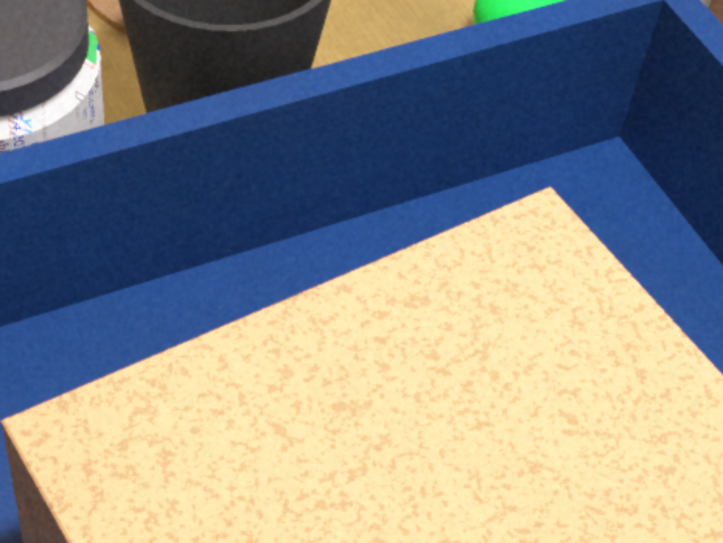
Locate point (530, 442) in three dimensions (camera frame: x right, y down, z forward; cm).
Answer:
(4.8, 4.9, 41.6)

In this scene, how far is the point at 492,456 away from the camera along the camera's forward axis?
412 mm

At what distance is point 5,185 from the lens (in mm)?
468

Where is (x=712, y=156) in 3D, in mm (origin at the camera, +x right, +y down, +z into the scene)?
(132, -43, 555)

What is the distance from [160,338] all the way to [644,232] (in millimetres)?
195

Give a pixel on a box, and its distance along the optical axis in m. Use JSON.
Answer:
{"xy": [442, 534], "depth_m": 0.394}

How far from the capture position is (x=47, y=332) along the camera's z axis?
0.52 m

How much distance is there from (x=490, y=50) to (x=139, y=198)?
0.451 feet

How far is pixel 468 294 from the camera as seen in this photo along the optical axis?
17.67 inches

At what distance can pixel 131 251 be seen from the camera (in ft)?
1.71

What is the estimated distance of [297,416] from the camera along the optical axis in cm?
41.4

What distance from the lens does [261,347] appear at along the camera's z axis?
1.406ft

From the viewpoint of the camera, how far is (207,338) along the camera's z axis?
42.9 centimetres
